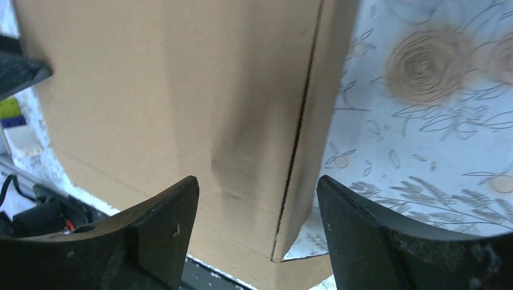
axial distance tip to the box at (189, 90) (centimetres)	4
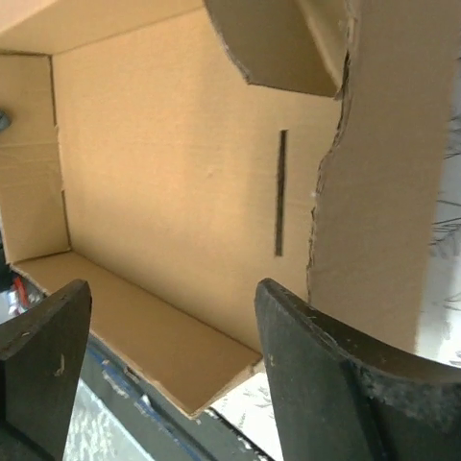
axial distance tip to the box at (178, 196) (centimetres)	11
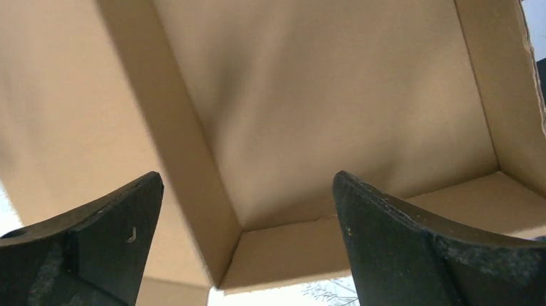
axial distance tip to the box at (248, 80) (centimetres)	9
